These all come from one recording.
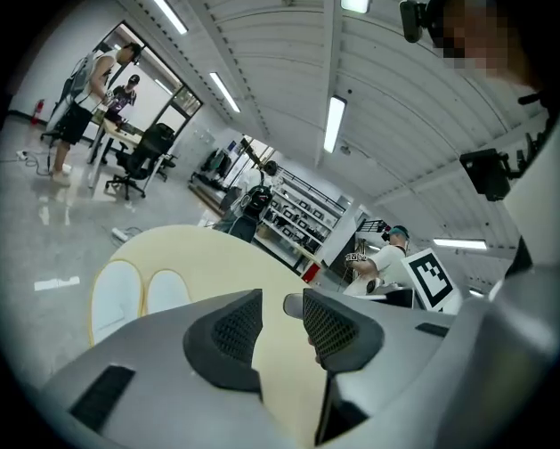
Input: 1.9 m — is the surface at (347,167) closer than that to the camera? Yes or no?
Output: no
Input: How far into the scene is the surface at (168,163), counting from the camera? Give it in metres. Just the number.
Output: 2.77
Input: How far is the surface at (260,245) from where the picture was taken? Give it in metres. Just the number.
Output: 3.51
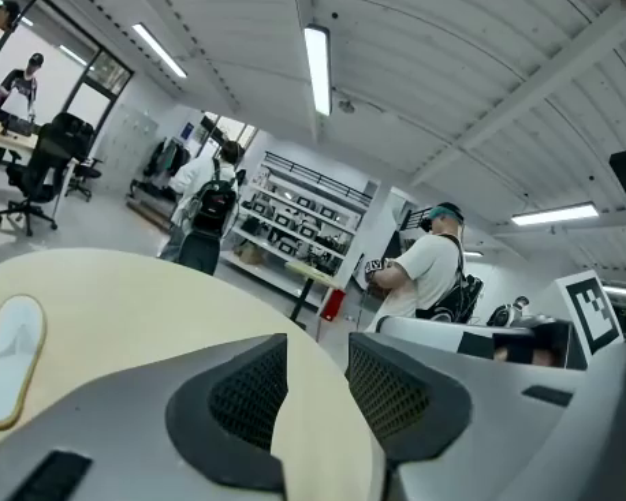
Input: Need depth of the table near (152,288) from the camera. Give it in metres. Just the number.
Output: 0.57
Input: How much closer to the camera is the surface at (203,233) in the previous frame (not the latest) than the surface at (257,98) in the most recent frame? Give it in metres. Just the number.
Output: 2.56
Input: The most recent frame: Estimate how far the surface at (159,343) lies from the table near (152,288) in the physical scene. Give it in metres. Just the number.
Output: 0.25
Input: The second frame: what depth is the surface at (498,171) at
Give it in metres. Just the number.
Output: 2.04
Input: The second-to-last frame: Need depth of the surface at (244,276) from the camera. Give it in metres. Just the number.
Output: 0.55
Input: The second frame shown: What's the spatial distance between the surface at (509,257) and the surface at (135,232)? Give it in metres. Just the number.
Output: 7.51
